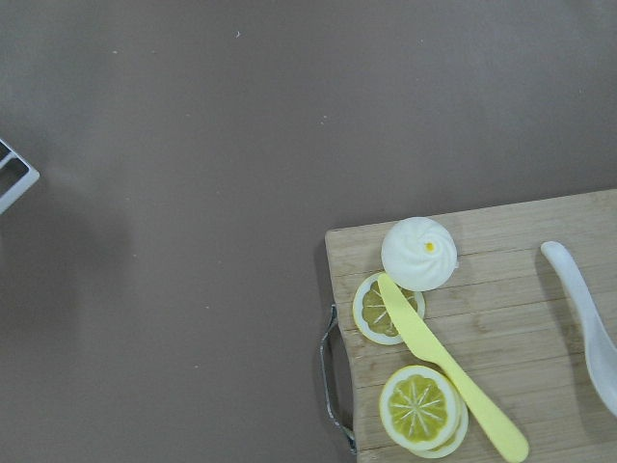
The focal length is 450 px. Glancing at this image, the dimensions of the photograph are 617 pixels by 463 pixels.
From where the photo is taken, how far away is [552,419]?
347 mm

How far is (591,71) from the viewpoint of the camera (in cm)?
43.7

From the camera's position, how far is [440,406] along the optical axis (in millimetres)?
331

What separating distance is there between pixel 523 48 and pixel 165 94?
13.80 inches

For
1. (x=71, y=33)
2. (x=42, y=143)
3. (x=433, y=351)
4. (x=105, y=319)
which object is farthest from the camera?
(x=71, y=33)

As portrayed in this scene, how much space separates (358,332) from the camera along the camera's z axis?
14.08 inches

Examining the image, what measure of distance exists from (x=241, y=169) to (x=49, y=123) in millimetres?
183

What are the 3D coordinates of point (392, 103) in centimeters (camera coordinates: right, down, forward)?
(7.9, -12.3, 42.4)

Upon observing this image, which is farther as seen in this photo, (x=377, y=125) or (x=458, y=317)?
(x=377, y=125)

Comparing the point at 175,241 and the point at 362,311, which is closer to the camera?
the point at 362,311

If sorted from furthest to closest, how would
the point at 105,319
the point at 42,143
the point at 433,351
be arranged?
1. the point at 42,143
2. the point at 105,319
3. the point at 433,351

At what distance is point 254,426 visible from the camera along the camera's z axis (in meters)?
0.355

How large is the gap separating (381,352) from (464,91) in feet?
0.849

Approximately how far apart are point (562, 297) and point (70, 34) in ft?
1.673

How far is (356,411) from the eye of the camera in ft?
1.135

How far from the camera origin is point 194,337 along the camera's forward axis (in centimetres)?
37.0

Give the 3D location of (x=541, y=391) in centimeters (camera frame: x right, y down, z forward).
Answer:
(18.3, 12.3, 35.2)

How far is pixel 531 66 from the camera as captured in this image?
437 millimetres

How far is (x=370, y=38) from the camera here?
17.36 inches

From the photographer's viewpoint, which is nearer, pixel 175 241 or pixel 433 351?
pixel 433 351

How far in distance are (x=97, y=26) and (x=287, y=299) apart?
0.325 meters

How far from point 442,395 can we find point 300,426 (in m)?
0.114

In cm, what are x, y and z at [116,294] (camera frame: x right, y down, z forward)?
(-16.2, 5.1, 37.7)
